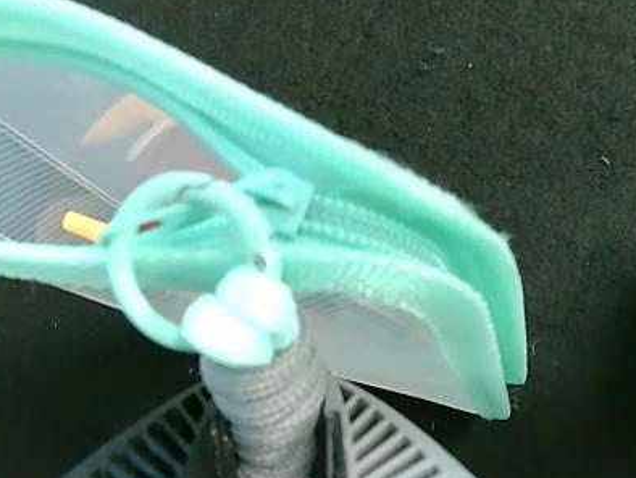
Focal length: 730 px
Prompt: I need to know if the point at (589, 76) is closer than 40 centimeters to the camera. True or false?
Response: True.

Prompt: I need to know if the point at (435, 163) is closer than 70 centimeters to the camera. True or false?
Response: True.

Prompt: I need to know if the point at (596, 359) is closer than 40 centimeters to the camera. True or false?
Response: True.

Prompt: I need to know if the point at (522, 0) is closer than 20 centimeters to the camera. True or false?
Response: False.

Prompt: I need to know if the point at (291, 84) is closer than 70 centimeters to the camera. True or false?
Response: True.

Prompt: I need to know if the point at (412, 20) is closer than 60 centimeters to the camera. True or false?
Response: True.

